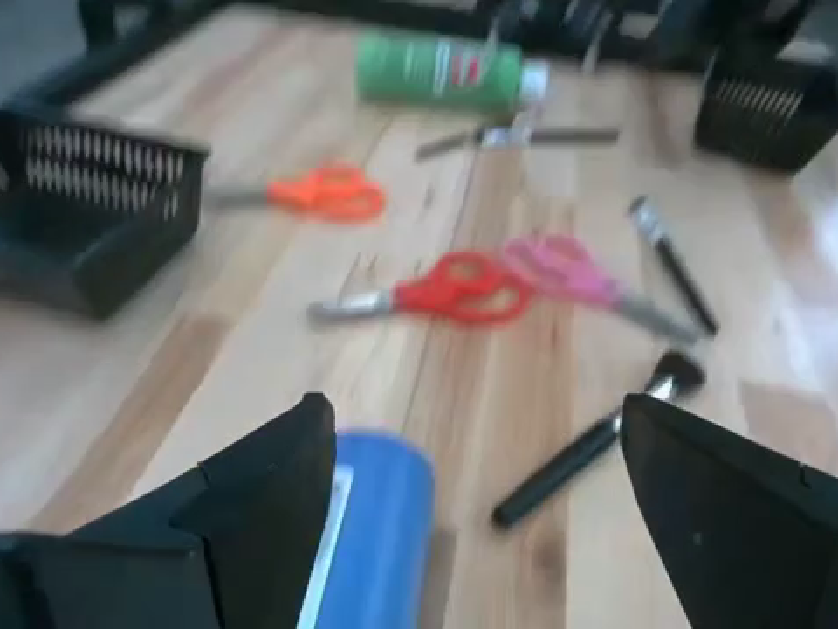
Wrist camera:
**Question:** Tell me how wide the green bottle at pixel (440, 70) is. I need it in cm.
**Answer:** roughly 5.4 centimetres

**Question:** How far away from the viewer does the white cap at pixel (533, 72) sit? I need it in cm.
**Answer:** About 48.6 centimetres from the camera.

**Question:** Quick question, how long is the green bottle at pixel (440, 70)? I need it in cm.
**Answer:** 16.3 centimetres.

